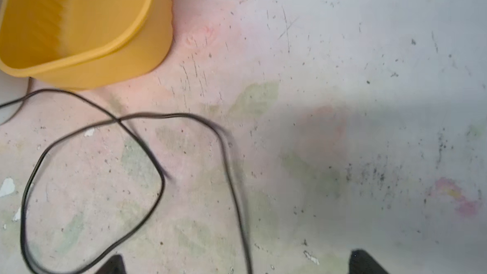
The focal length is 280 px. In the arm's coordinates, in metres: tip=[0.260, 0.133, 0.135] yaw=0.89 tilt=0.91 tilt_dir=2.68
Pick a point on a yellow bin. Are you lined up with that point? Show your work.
Yellow bin: pixel (83, 33)
Where the gripper would land if lowered straight down: (276, 252)
Offset right in the picture ≈ -0.207 m
Offset up in the picture ≈ 0.212 m
Picture right, in the arm's axes = (cos(yaw), sin(yaw)) = (cos(0.89), sin(0.89)) = (0.629, 0.777)
Picture up, in the arm's axes = (-sin(yaw), cos(yaw)) = (-0.777, 0.629)
Move = offset right * picture right + offset up * picture up = -0.207 * (0.629, 0.777) + 0.212 * (-0.777, 0.629) = (-0.295, -0.027) m
Goal = tip + move = (0.260, 0.133) + (-0.295, -0.027) = (-0.035, 0.106) m
Length of the move = sqrt((-0.295)^2 + (-0.027)^2) = 0.296 m
Lined up (within 0.02 m)? 0.296 >= 0.02, so no
